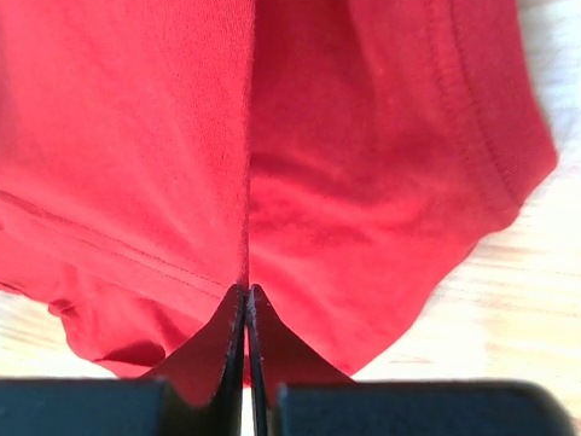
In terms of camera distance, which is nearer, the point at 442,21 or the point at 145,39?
the point at 442,21

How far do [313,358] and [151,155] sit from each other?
131 millimetres

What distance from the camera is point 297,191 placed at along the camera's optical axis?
198mm

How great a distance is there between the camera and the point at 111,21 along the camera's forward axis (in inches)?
6.89

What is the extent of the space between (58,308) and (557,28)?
1.024 feet

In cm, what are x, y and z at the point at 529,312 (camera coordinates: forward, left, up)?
(20.1, -9.9, -3.9)

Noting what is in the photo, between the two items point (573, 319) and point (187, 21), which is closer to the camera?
point (187, 21)

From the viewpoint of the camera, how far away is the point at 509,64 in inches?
6.00

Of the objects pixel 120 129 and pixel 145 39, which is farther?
pixel 120 129

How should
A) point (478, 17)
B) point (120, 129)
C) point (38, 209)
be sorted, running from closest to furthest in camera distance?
1. point (478, 17)
2. point (120, 129)
3. point (38, 209)

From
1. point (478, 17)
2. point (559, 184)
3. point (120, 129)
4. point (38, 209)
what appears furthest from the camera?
point (38, 209)

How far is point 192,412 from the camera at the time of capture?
42 millimetres

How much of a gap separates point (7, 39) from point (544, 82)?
21.5cm

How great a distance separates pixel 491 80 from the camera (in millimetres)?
156

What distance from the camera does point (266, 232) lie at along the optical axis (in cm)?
21.2

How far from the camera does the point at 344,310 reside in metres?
0.221

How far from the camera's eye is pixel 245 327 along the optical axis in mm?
110

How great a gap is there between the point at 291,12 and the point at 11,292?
30.2 centimetres

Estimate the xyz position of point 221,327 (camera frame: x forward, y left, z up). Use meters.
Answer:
(0.103, 0.015, -0.025)

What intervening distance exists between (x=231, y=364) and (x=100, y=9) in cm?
15.3

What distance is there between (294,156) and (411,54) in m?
0.058

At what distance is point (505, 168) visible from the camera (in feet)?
0.550

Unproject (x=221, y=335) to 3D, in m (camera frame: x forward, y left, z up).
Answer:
(0.099, 0.015, -0.025)
